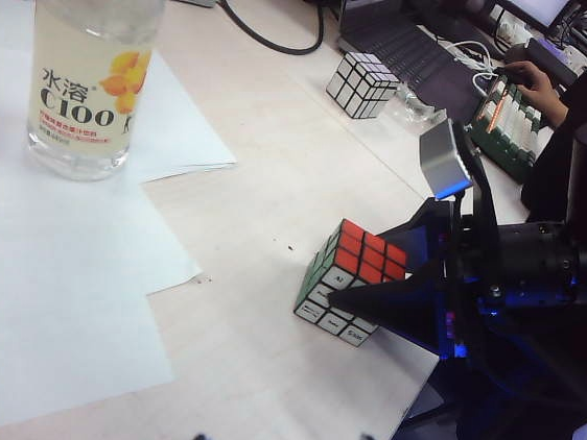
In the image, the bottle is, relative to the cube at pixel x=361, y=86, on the left.
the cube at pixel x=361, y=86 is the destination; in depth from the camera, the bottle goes farther
